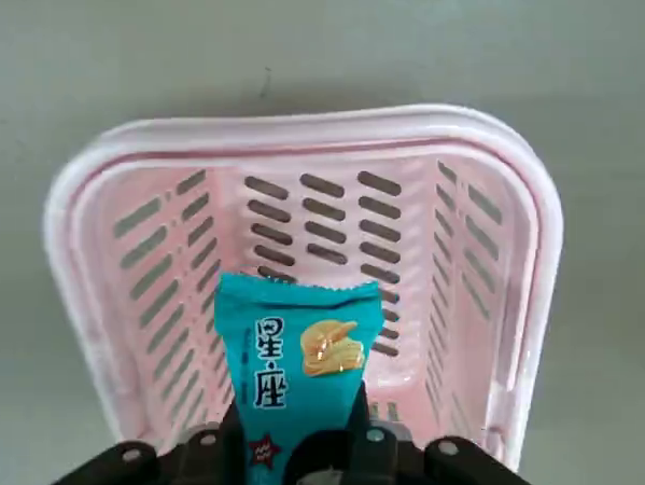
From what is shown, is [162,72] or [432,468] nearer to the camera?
[432,468]

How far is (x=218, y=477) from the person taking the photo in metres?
0.094

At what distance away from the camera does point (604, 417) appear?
37.6 cm

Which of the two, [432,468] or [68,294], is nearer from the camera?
[432,468]

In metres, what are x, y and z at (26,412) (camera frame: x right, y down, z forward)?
(-0.298, 0.171, 0.416)

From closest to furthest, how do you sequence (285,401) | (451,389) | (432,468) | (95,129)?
(432,468)
(285,401)
(451,389)
(95,129)

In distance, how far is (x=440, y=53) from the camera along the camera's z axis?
26.6 centimetres

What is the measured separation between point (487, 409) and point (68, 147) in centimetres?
32.4

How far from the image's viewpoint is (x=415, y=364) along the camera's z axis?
14.12 inches

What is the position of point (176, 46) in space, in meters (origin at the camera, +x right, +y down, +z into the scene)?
(-0.096, -0.128, 0.274)

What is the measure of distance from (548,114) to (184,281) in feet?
0.855

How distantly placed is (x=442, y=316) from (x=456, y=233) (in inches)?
2.85

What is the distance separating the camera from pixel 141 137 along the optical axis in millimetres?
147

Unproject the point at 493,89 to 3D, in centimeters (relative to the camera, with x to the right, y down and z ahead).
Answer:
(11.2, -10.0, 27.2)

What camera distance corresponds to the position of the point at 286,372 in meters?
0.128

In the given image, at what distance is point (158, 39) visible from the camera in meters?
0.273

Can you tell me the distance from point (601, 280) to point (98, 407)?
1.539ft

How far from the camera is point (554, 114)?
276 mm

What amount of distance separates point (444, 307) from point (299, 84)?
0.176m

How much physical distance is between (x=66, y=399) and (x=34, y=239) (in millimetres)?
172

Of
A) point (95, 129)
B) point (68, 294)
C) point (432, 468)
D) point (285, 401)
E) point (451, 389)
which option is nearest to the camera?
point (432, 468)

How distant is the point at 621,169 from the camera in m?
0.287

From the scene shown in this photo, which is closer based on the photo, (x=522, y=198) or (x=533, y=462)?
(x=522, y=198)
